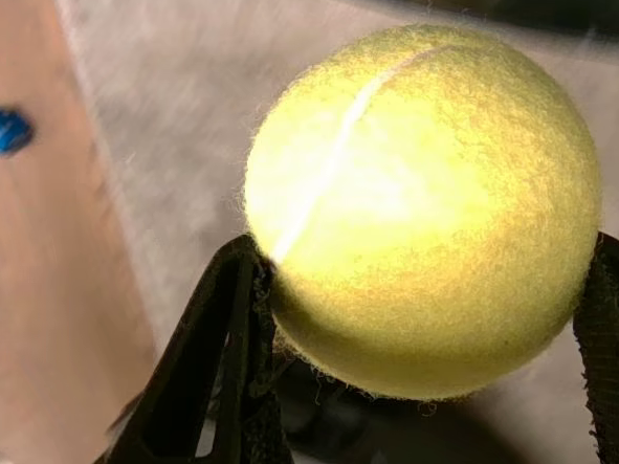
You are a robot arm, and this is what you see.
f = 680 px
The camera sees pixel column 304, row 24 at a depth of 0.680 m.
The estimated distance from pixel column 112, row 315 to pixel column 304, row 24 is 0.604 m.
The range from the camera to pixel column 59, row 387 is 1.277 m.
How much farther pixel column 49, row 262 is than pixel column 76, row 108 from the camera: 0.193 m.
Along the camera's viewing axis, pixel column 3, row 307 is 1.254 m out.
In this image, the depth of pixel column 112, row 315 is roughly 1.083 m.
